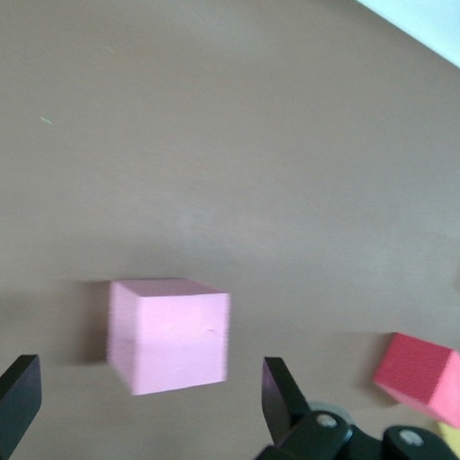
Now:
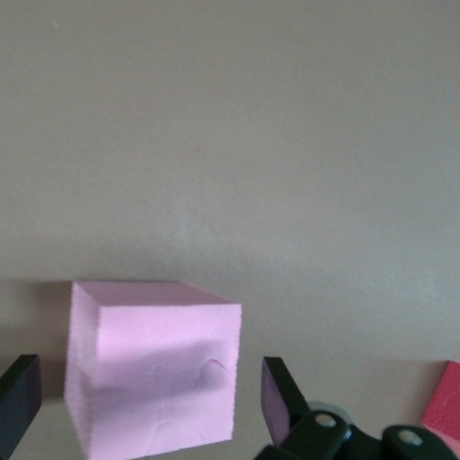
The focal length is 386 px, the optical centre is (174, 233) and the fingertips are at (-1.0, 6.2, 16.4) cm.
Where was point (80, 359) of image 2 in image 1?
[122, 332]
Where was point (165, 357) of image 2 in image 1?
[178, 328]
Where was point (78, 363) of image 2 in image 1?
[121, 335]
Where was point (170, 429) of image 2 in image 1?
[183, 374]
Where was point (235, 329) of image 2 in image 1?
[226, 310]
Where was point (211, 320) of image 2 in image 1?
[209, 304]
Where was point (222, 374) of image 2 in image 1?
[217, 338]
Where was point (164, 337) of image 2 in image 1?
[178, 316]
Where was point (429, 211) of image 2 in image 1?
[377, 216]
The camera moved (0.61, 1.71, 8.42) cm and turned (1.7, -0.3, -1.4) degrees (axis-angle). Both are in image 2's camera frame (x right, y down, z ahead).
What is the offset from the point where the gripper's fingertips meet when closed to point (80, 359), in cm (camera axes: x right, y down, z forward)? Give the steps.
Same point in image 1: (122, 332)
Lens distortion: small
With the camera's turn undone = (122, 332) rotated by (-1.7, 0.3, 1.4) degrees = (121, 343)
Shift in x = 121 − 80 = 41 px
Pixels from centre = 121 − 174 = -53 px
Depth = (focal length × move right − pixels from centre × move ahead) / shift = (386 × 0.61 − (-53) × 8.42) / 41 = (235.46 − (-446.26)) / 41 = 681.72 / 41 = 16.6 cm
Right of the camera = (x − centre x) × depth / focal length = (80 − 174) × 16.6 / 386 = -4.0 cm
Down from the camera = (y − centre y) × depth / focal length = (359 − 233) × 16.6 / 386 = 5.4 cm
Offset = (right, down, depth) − fingertips = (-4.0, 5.4, 16.6) − (-1.0, 6.2, 16.4) = (-3.0, -0.8, 0.2) cm
Between the fingers? maybe
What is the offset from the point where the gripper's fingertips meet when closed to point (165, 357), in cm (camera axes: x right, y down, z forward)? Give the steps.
Same point in image 1: (178, 328)
Lens distortion: small
With the camera's turn undone = (178, 328) rotated by (-1.7, 0.3, 1.4) degrees = (178, 340)
Shift in y = 340 − 357 = -17 px
Pixels from centre = 340 − 233 = 107 px
Depth = (focal length × move down − pixels from centre × move ahead) / shift = (386 × 1.71 − 107 × 8.42) / (-17) = (660.06 − 900.94) / (-17) = -240.88 / (-17) = 14.2 cm
Right of the camera = (x − centre x) × depth / focal length = (165 − 174) × 14.2 / 386 = -0.3 cm
Down from the camera = (y − centre y) × depth / focal length = (357 − 233) × 14.2 / 386 = 4.6 cm
Offset = (right, down, depth) − fingertips = (-0.3, 4.6, 14.2) − (-1.0, 6.2, 16.4) = (0.7, -1.6, -2.2) cm
Between the fingers? no
